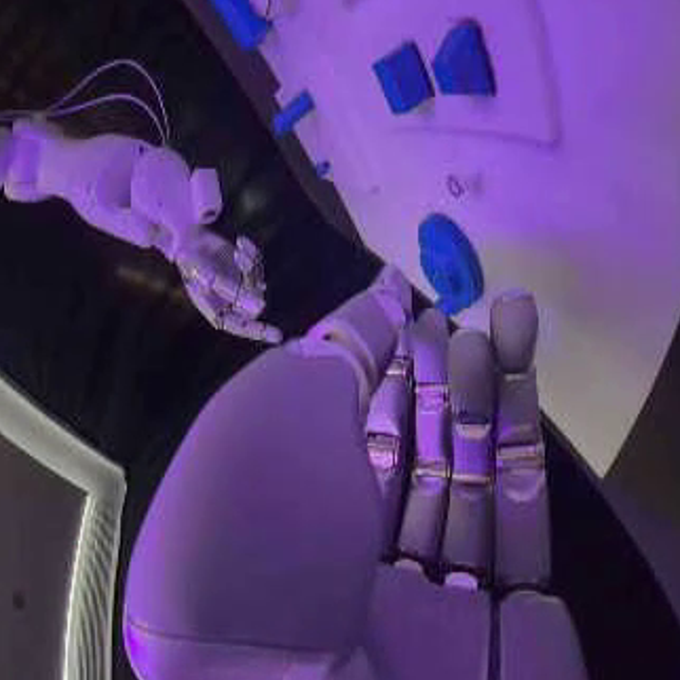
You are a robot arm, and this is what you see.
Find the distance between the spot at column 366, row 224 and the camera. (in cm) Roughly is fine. approximately 35 cm
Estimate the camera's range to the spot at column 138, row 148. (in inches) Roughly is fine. approximately 13 in
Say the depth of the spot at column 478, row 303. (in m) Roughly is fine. approximately 0.20 m
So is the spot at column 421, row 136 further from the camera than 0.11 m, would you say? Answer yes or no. yes
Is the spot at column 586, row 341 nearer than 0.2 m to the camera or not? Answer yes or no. yes
